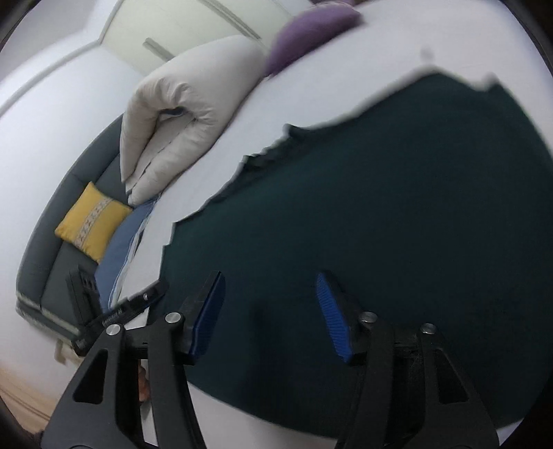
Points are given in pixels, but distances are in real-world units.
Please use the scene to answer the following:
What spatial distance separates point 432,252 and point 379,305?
0.144 feet

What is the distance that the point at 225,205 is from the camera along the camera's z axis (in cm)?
28.8

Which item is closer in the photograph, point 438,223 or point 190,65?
point 438,223

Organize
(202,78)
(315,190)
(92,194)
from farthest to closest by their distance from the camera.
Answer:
(92,194) > (202,78) > (315,190)

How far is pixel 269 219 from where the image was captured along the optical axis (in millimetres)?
207

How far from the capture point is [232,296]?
189mm

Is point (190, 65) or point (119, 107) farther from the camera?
point (119, 107)

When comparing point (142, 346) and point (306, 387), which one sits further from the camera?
point (306, 387)

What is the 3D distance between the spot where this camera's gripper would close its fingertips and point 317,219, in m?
0.067

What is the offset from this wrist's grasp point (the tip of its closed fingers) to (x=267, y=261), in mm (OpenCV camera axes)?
(-5, -7, 53)

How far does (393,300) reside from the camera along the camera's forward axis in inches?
4.05

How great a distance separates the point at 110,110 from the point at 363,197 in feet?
7.691

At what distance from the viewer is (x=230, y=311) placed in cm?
18.1

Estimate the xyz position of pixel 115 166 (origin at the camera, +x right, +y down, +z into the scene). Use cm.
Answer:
(-115.1, -44.6, 124.6)

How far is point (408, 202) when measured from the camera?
12.2cm

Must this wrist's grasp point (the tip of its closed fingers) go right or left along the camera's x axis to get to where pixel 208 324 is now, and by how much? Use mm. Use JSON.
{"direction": "left", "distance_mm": 29}

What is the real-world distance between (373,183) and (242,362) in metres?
0.172

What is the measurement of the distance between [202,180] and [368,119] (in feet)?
1.302

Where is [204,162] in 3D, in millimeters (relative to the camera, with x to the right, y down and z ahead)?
(-192, -186, 580)

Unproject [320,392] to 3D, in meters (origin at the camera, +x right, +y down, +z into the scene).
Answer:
(0.029, 0.099, 0.098)

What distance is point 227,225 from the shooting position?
25.6cm

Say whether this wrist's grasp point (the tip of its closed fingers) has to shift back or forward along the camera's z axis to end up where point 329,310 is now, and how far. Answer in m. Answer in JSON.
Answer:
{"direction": "back", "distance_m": 0.034}

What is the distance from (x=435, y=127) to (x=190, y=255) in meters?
0.322

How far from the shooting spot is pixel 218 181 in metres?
0.390

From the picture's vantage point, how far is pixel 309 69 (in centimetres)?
41.7

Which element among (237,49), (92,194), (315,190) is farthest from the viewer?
(92,194)

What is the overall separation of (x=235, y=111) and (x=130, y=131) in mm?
455
